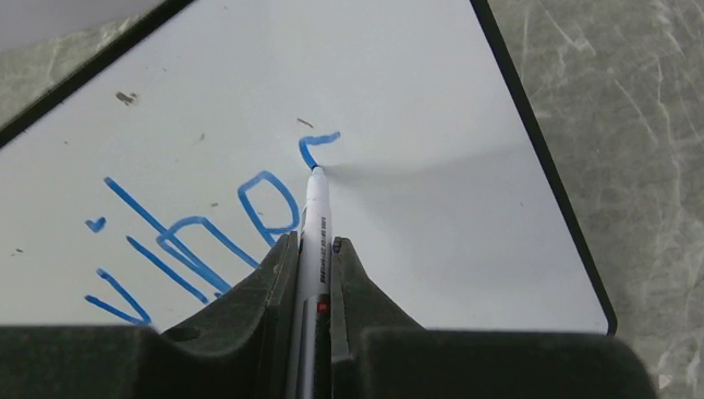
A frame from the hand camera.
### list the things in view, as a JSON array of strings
["whiteboard", "marker", "blue handwriting", "gripper", "grey marbled surface"]

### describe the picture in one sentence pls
A dark gripper holds a white marker against a black-edged whiteboard with blue handwriting on it, set on a grey marbled surface.

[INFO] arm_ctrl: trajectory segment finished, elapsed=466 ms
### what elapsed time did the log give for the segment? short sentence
The segment took 466 ms.

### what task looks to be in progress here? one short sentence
The gripper is writing on a whiteboard with a marker.

### Find the distance between the surface at (x=257, y=282) and the camera. Answer in inches. Digits only.
4.0

### the whiteboard located at (x=410, y=60) further from lens than the surface at (x=668, y=283)
Write 1 for yes and 0 for no.
0

### Can you tell if the lettering located at (x=180, y=243) is closer to the camera than the white marker located at (x=315, y=215)? Write 1 for yes and 0 for no.
0

### For the surface at (x=80, y=118) and the surface at (x=245, y=233), whose distance to the camera is larger?
surface at (x=245, y=233)

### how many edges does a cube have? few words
12 edges

